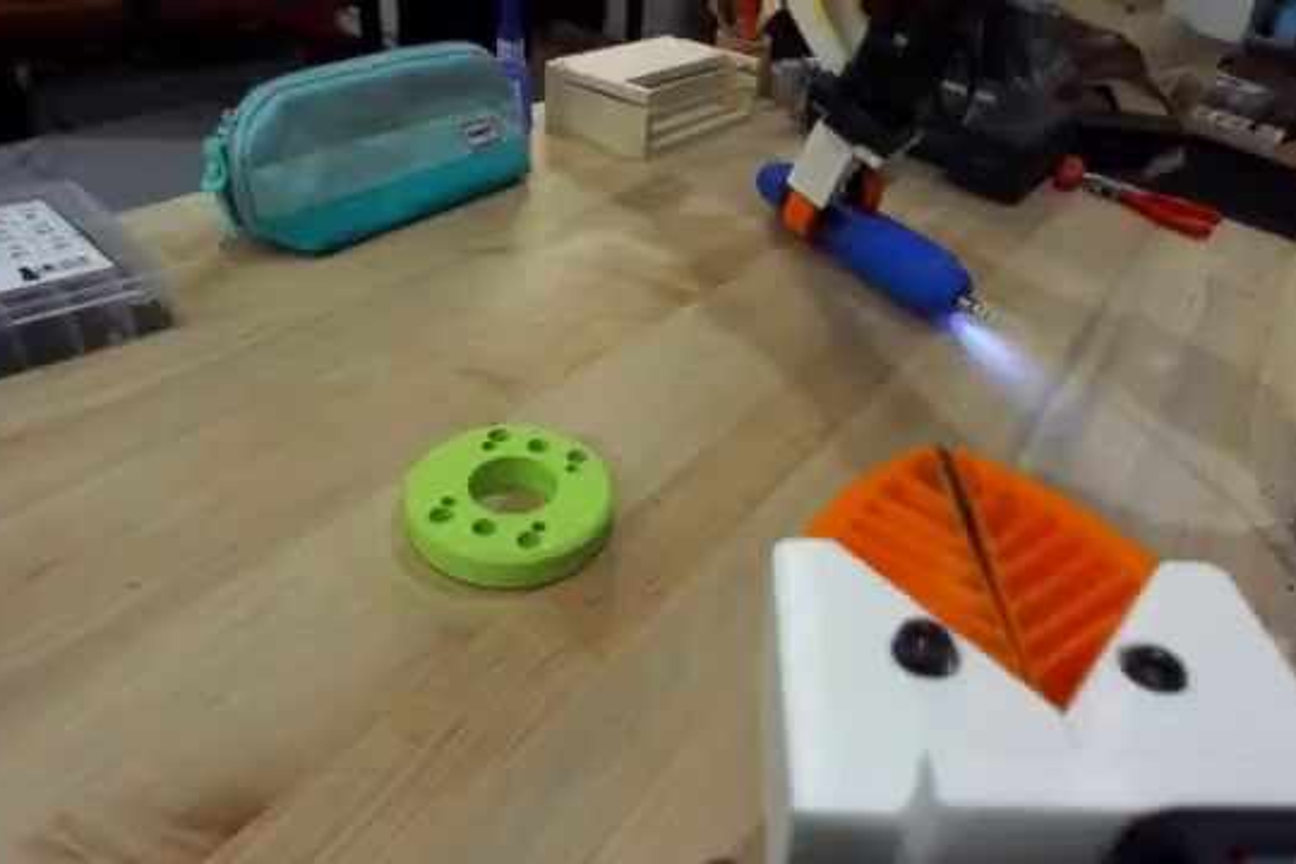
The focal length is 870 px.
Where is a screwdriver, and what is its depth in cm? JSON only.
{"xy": [1172, 212], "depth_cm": 82.7}
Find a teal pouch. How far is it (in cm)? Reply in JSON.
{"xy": [370, 140], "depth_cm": 57.0}
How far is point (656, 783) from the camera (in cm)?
30.6
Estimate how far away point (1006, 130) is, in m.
0.792
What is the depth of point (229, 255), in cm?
53.7
